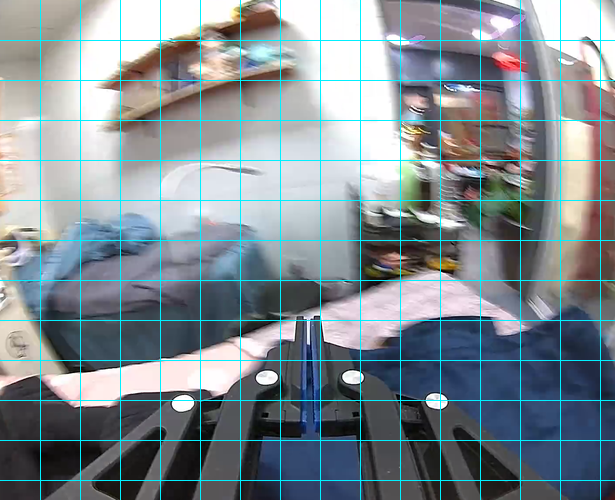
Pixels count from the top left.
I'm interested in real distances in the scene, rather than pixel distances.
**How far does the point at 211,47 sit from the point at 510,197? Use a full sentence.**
Taking depth into account, the point at 510,197 and the point at 211,47 are 2.37 meters apart.

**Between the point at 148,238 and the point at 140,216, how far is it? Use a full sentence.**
Taking depth into account, the point at 140,216 and the point at 148,238 are 0.26 meters apart.

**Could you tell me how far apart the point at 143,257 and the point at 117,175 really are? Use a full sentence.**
The Euclidean distance from the point at 143,257 to the point at 117,175 measures 0.84 meters.

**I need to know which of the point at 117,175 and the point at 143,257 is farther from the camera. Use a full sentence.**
Comparing the point at 117,175 with the point at 143,257, the object at greater depth is the point at 117,175.

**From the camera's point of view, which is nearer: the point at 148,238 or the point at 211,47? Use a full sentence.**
In the depth comparison of the point at 148,238 and the point at 211,47, the closer one is the point at 211,47.

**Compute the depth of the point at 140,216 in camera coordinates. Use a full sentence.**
The point at 140,216 sits 1.71 meters from the camera.

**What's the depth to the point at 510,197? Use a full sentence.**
The point at 510,197 has a depth from the camera of 1.75 meters.

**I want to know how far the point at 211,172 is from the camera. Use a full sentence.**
The camera is separated from the point at 211,172 by 1.55 meters.

